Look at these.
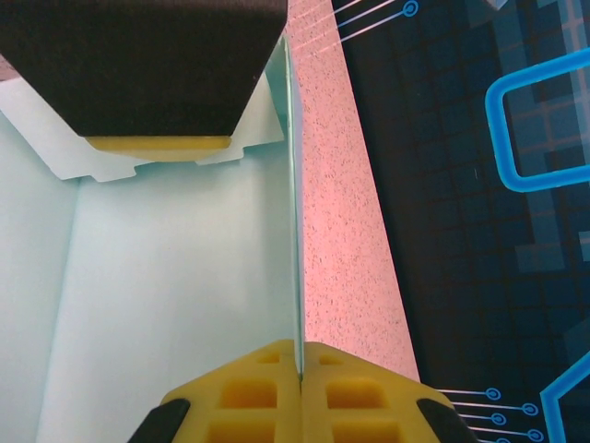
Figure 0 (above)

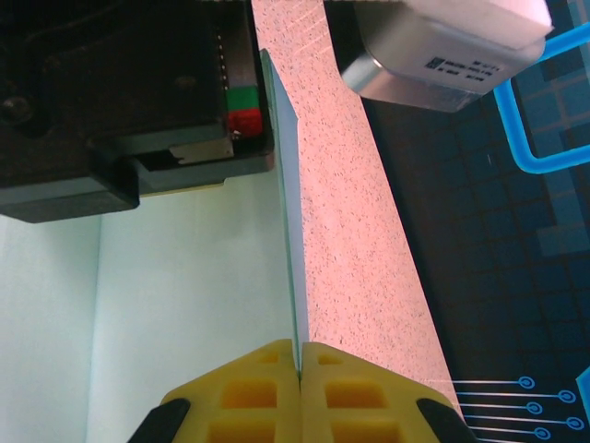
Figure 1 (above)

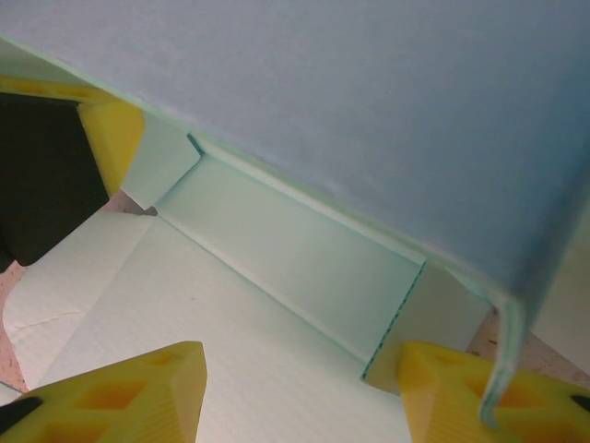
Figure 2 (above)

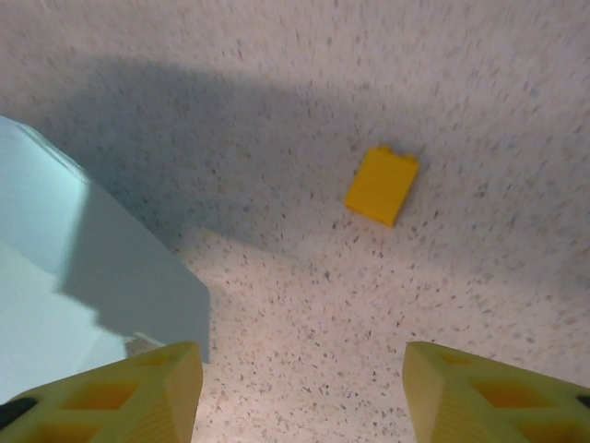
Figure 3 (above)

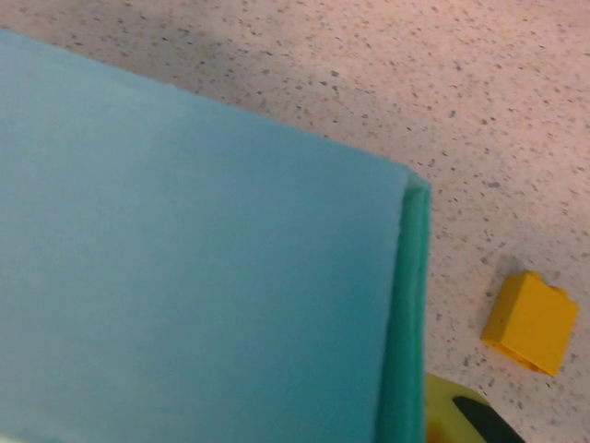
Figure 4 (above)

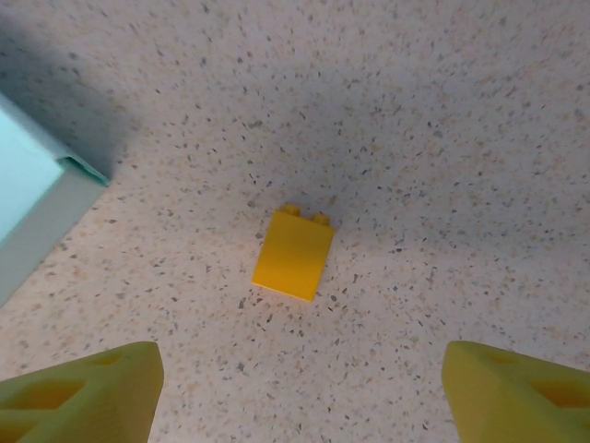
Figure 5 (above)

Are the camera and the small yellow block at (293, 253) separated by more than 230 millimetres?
no
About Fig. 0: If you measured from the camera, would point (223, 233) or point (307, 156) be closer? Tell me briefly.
Point (223, 233), by the look of it.
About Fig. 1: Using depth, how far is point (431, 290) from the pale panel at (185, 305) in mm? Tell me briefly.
About 439 millimetres.
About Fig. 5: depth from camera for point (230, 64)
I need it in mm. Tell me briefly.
Around 202 millimetres.
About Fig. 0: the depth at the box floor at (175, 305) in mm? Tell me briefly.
Close to 143 millimetres.
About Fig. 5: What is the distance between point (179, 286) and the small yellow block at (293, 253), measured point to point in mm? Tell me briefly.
That's roughly 63 millimetres.
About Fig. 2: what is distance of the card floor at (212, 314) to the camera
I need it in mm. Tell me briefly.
About 174 millimetres from the camera.
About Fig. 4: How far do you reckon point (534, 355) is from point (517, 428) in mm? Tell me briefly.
I get 39 millimetres.
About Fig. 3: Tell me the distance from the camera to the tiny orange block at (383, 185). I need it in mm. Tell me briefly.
I'd say 211 millimetres.
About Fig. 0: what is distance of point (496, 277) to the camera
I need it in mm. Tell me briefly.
446 millimetres, roughly.
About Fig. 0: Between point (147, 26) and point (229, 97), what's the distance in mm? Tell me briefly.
That's roughly 21 millimetres.
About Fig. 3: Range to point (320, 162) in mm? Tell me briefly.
Roughly 241 millimetres.
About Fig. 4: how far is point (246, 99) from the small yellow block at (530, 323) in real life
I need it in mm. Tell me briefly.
approx 179 millimetres
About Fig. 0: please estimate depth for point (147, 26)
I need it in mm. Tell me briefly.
Estimated at 63 millimetres.
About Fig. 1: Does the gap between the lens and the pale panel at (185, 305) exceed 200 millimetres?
no
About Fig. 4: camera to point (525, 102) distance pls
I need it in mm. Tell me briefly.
I'd say 218 millimetres.
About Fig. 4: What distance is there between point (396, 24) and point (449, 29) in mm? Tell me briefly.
About 35 millimetres apart.
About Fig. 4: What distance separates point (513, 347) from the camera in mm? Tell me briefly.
168 millimetres.
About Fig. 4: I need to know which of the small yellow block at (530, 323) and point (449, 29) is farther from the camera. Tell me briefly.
That's point (449, 29).
